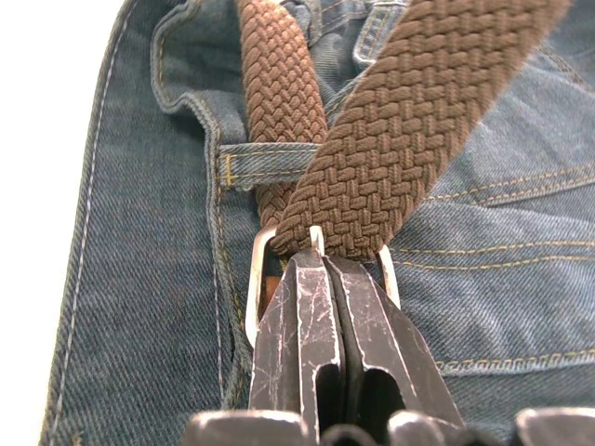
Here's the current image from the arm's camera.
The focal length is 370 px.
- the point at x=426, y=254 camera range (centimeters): 11.9
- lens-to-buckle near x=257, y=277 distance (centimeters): 10.0
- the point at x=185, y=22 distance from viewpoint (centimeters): 12.7
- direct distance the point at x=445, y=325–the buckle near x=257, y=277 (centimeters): 5.7
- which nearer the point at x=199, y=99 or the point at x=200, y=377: point at x=200, y=377
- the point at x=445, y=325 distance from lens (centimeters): 10.7
